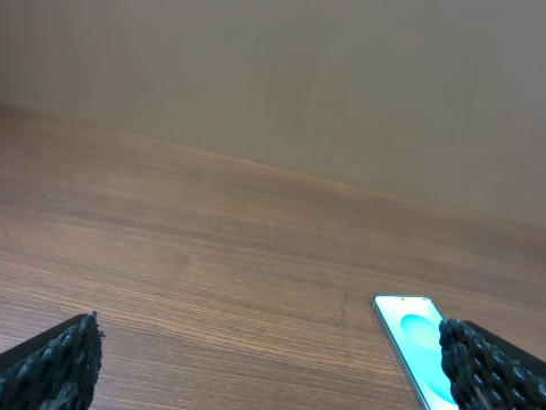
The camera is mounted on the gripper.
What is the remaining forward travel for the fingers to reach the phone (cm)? 21.3
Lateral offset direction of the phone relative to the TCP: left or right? right
